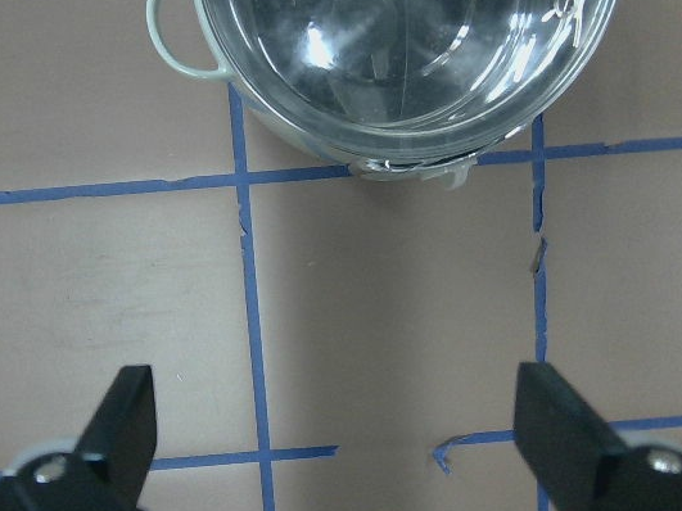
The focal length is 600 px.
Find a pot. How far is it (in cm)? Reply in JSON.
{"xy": [396, 51], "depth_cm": 44.1}
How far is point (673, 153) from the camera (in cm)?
48.4
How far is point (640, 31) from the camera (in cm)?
47.0
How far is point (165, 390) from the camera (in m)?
0.509
